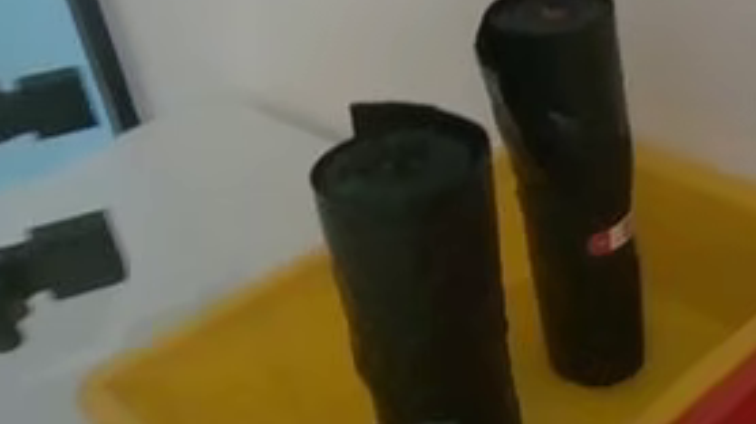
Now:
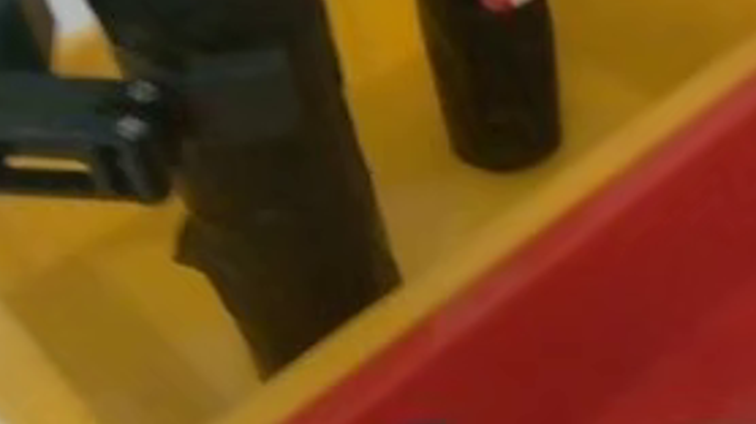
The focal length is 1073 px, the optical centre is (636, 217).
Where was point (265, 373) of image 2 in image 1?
out of view
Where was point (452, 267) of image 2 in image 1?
out of view
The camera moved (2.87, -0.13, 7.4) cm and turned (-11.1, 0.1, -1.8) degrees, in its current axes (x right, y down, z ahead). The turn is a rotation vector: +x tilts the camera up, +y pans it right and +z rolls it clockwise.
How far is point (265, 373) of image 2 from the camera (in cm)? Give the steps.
In image 1: out of view, so can't triangulate
Depth by eye ≈ 29.6 cm
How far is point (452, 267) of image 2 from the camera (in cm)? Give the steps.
In image 1: out of view, so can't triangulate
Depth by eye ≈ 25.1 cm
